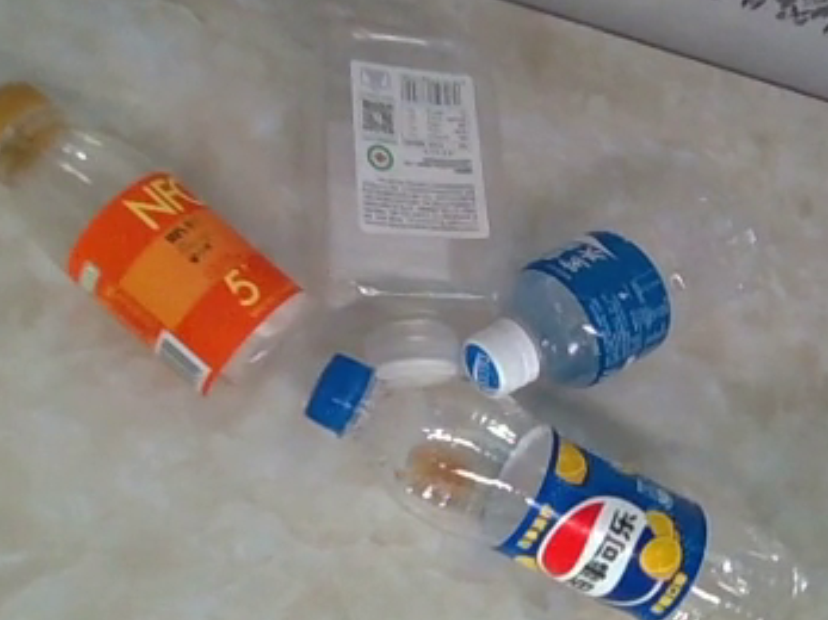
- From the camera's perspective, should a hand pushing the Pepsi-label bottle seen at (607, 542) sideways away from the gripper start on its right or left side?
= left
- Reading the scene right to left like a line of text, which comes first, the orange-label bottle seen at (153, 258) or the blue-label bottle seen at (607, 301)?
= the blue-label bottle
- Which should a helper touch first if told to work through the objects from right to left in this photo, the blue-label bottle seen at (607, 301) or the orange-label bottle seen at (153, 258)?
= the blue-label bottle
